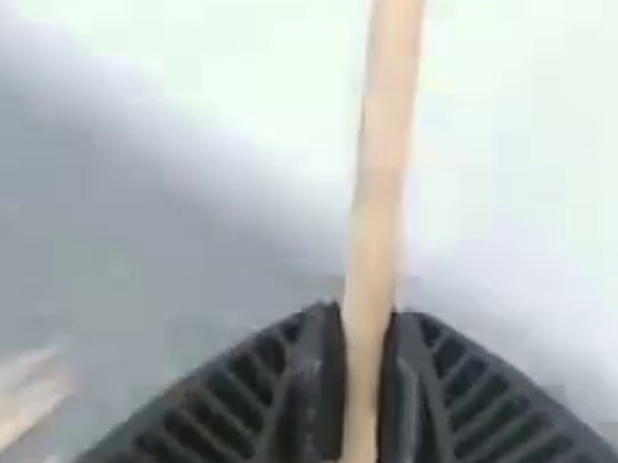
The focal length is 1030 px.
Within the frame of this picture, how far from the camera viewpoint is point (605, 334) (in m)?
0.614

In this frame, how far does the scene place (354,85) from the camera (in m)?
0.577

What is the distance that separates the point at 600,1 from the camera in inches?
19.81

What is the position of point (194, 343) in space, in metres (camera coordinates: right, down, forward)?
(-0.051, 0.050, 0.488)

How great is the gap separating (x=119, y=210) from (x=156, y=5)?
137mm

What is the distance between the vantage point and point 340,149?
0.602 m

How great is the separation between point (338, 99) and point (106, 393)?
0.219 metres

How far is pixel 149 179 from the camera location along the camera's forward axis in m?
0.544

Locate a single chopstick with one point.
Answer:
[393, 39]

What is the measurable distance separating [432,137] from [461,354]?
46.4cm

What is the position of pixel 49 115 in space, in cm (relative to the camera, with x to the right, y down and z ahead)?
(-13.1, -6.0, 54.1)

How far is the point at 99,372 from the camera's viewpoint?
0.455 meters

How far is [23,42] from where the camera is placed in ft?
1.879

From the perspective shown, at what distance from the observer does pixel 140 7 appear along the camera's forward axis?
0.593 metres

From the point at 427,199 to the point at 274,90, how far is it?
0.110m
